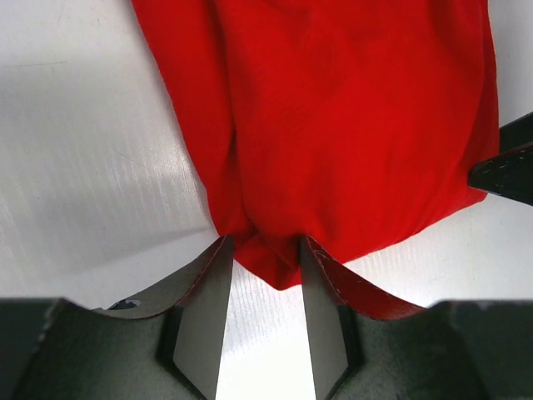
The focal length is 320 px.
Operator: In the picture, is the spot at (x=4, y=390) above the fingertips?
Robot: No.
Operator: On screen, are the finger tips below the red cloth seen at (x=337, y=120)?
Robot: Yes.
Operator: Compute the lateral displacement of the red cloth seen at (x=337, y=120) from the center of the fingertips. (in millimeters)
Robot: 35 millimeters right or so.
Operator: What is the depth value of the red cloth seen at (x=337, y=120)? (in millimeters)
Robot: It's 136 millimeters away.
